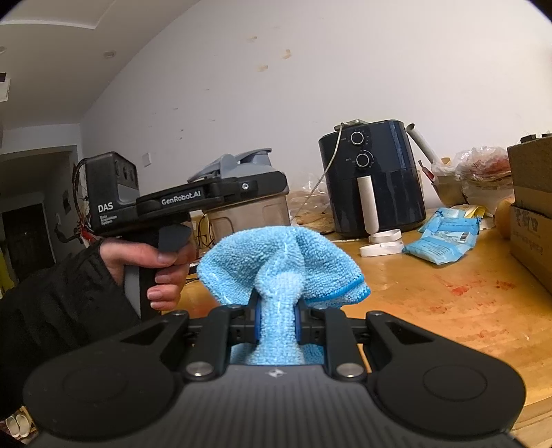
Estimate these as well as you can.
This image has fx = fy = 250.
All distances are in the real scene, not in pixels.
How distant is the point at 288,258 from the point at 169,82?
183 cm

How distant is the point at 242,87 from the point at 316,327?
139 cm

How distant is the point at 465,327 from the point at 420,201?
51 cm

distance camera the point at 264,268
12 cm

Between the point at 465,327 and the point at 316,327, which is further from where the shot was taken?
The point at 465,327

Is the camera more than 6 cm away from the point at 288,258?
Yep

